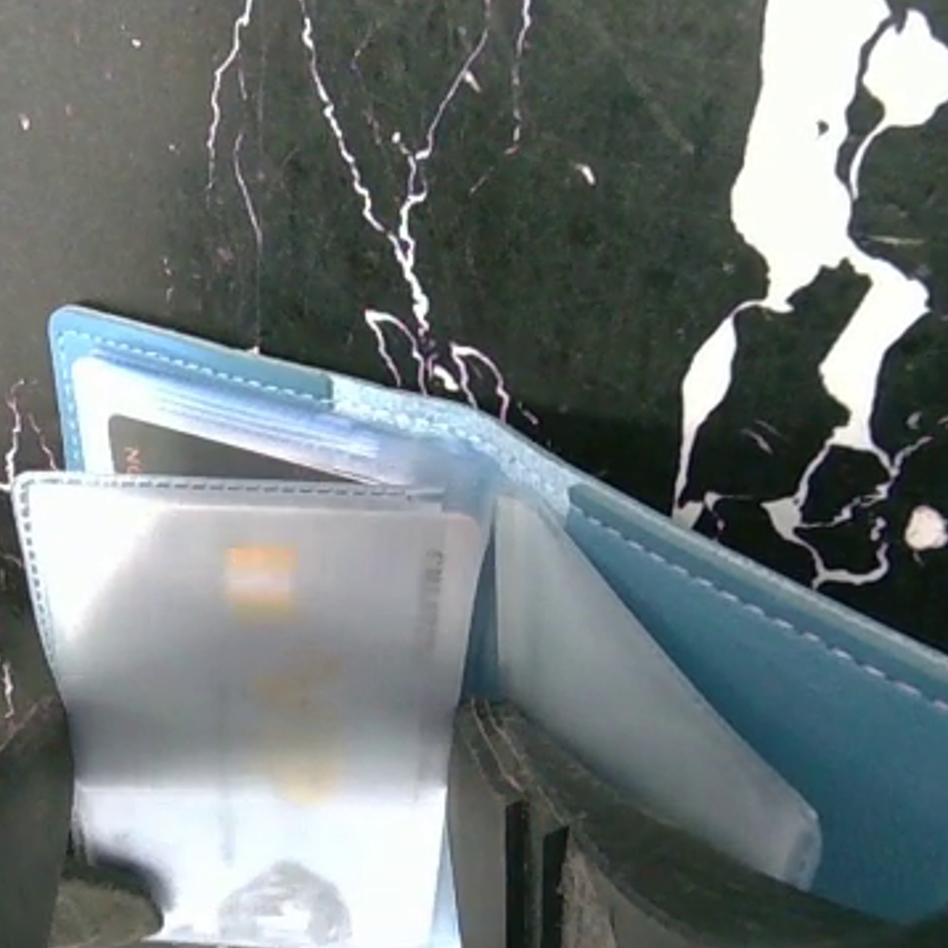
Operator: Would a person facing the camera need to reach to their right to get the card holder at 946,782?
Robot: No.
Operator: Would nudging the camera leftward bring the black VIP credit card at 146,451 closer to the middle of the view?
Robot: Yes.
